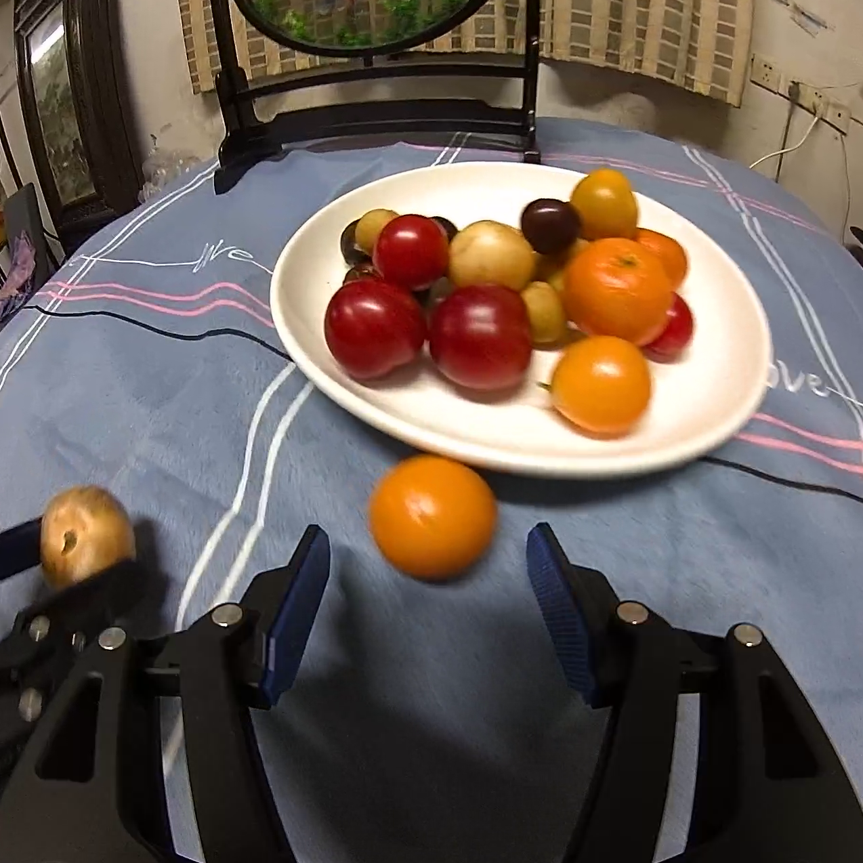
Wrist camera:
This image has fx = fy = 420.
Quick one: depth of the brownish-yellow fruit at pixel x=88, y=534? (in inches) Roughly 3.9 in.
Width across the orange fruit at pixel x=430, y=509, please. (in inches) Roughly 1.4 in.
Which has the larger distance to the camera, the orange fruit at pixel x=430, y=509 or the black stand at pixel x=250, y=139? My answer is the black stand.
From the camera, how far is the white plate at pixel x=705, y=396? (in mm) It's 151 mm away.
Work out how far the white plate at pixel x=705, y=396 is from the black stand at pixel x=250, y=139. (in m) Around 0.536 m, point to point.
